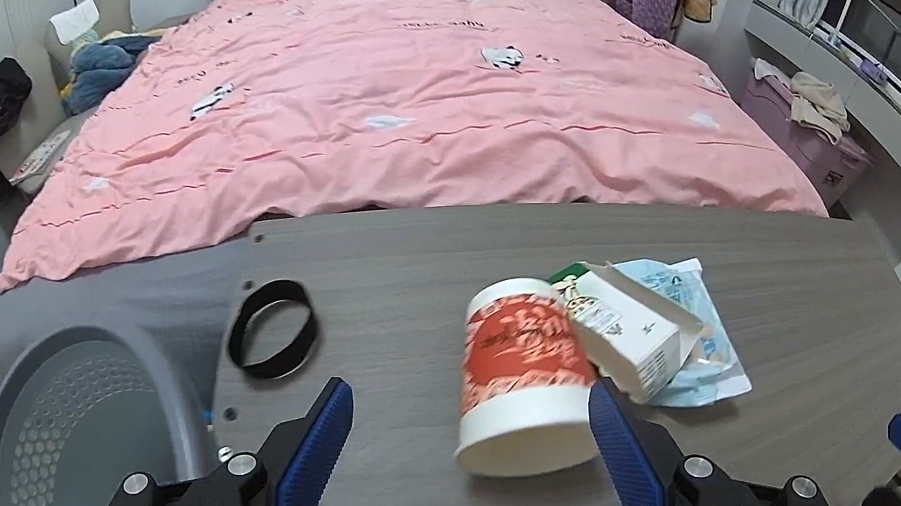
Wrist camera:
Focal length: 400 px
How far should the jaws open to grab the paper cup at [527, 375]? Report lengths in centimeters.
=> About 5.7 cm
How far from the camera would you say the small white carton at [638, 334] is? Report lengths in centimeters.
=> About 18.9 cm
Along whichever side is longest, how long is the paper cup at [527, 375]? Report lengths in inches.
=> About 3.8 in
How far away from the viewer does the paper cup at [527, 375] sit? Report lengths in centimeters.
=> About 15.3 cm
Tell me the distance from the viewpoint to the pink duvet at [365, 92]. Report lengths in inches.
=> About 22.4 in
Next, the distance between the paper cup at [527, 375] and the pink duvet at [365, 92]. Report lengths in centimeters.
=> About 58.1 cm
